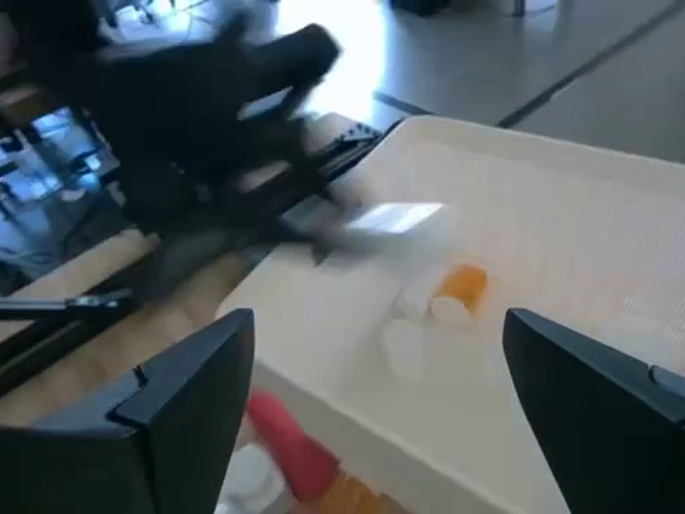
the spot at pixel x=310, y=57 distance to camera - 26 cm
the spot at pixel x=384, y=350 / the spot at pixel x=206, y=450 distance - 46 cm
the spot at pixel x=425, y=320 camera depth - 54 cm
